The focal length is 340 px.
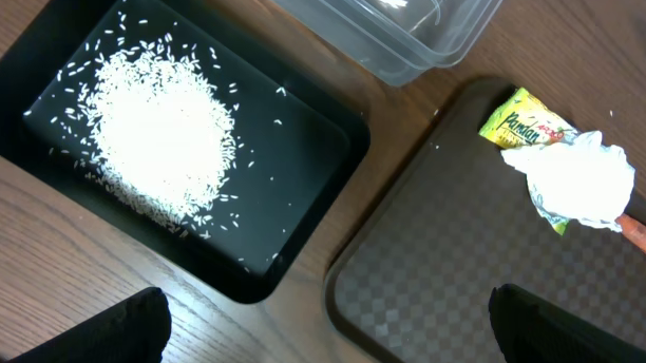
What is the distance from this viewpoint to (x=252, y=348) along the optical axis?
31.7cm

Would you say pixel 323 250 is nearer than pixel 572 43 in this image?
Yes

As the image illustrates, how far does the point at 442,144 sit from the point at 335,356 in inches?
9.15

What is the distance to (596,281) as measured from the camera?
36.0 centimetres

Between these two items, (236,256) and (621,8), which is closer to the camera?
(236,256)

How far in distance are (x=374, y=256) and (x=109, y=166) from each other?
25.3cm

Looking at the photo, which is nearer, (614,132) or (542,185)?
(542,185)

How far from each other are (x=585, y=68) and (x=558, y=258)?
21.2 centimetres

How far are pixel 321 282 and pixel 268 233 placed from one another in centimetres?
6.9

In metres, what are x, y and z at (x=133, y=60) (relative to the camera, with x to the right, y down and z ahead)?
(-0.170, -0.108, 0.308)

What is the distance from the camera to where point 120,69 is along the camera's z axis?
0.306 metres

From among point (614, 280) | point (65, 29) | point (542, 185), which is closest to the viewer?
point (65, 29)

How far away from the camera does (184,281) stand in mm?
310

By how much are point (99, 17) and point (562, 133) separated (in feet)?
1.456

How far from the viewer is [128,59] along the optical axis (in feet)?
1.008

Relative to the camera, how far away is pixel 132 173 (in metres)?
0.304

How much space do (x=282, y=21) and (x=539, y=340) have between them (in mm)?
330

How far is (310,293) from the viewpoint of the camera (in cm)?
32.4

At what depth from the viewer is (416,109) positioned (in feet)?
1.129

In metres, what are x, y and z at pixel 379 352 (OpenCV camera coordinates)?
(0.054, 0.164, 0.325)

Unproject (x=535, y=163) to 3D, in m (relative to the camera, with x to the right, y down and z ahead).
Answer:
(0.209, -0.018, 0.332)

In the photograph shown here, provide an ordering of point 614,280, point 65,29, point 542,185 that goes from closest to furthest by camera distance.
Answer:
point 65,29 → point 542,185 → point 614,280

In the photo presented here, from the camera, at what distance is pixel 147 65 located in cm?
30.9
